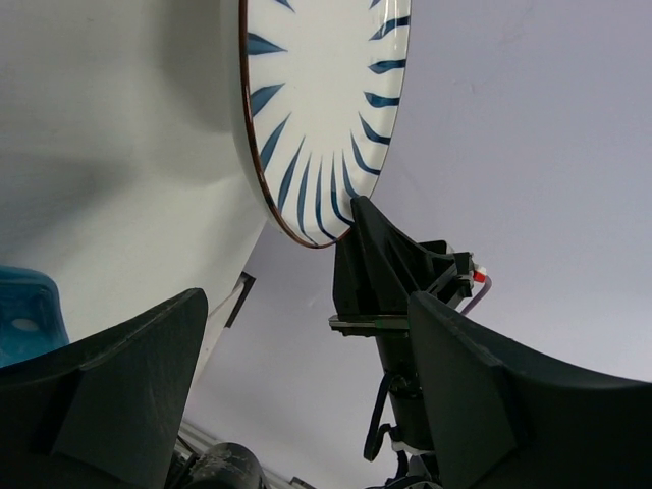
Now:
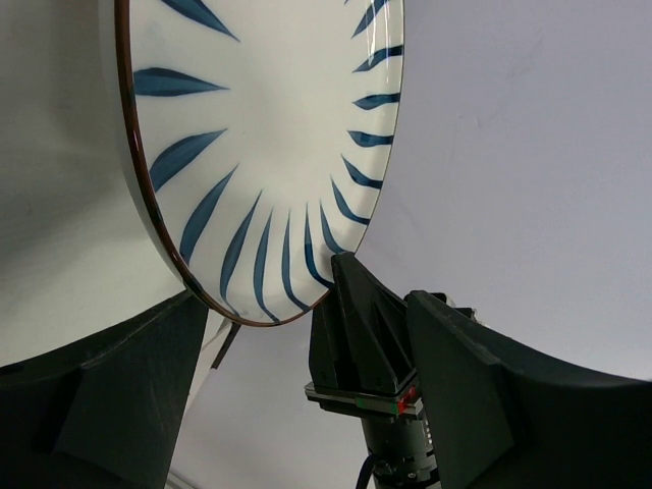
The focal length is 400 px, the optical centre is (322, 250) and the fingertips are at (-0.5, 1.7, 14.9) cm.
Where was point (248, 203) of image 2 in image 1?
[295, 146]
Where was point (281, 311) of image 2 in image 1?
[317, 238]
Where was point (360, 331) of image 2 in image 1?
[377, 261]
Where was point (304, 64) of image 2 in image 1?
[333, 32]
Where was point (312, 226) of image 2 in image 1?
[336, 172]
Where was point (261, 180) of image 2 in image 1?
[304, 128]
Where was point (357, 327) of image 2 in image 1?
[374, 258]
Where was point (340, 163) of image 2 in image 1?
[358, 120]
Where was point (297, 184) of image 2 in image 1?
[328, 135]
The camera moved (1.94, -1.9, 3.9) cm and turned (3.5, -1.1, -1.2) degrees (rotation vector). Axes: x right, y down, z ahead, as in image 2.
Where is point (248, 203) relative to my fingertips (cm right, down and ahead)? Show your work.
Same point in image 1: (295, 146)
Lens distortion: small
Without the rotation = (295, 146) rotated by (-3.5, 1.1, 1.2) degrees = (305, 171)
Parallax in x = 305 - 248 = 57 px
Pixels from centre = 305 - 322 = -17 px
Depth = (focal length × move right - pixels from centre × move ahead) / parallax = (400 × 1.94 - (-17) × 3.9) / 57 = (776 - (-66.3)) / 57 = 842.3 / 57 = 14.8 cm
Right of the camera = (x - centre x) × depth / focal length = (248 - 322) × 14.8 / 400 = -2.7 cm
Down from the camera = (y - centre y) × depth / focal length = (203 - 250) × 14.8 / 400 = -1.7 cm
Offset = (right, down, depth) - fingertips = (-2.7, -1.7, 14.8) - (-0.5, 1.7, 14.9) = (-2.2, -3.4, -0.1) cm
Between the fingers? no
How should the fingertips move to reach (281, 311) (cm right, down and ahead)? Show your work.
Same point in image 1: (317, 238)
Lens distortion: small
Without the rotation = (317, 238) rotated by (-3.5, 1.1, 1.2) degrees = (325, 262)
Parallax in y = 262 - 311 = -49 px
Pixels from centre = 262 - 250 = 12 px
Depth = (focal length × move down - pixels from centre × move ahead) / parallax = (400 × (-1.9) - 12 × 3.9) / (-49) = (-760 - 46.8) / (-49) = -806.8 / (-49) = 16.5 cm
Right of the camera = (x - centre x) × depth / focal length = (281 - 322) × 16.5 / 400 = -1.7 cm
Down from the camera = (y - centre y) × depth / focal length = (311 - 250) × 16.5 / 400 = 2.5 cm
Offset = (right, down, depth) - fingertips = (-1.7, 2.5, 16.5) - (-0.5, 1.7, 14.9) = (-1.2, 0.8, 1.6) cm
Between the fingers? maybe
